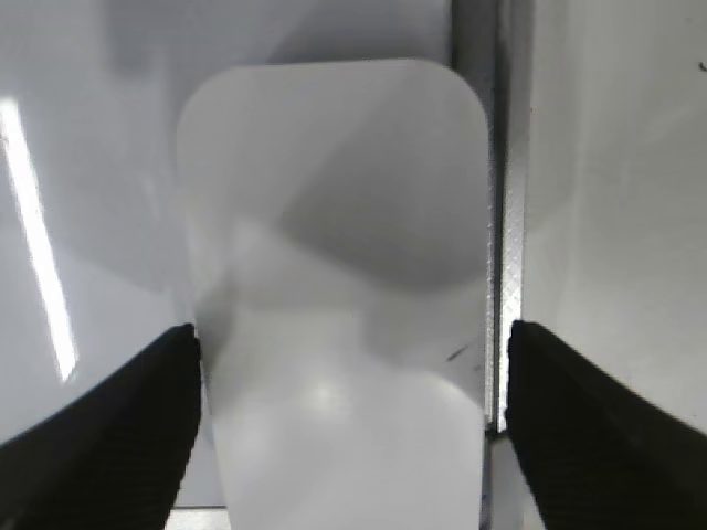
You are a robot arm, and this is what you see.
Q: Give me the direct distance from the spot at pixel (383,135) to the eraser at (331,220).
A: ~20 millimeters
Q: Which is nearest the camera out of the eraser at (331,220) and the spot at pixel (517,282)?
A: the eraser at (331,220)
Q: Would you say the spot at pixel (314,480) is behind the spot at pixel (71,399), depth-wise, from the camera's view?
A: nope
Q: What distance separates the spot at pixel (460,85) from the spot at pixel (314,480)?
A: ~95 millimeters
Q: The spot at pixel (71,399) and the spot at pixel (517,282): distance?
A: ~135 millimeters
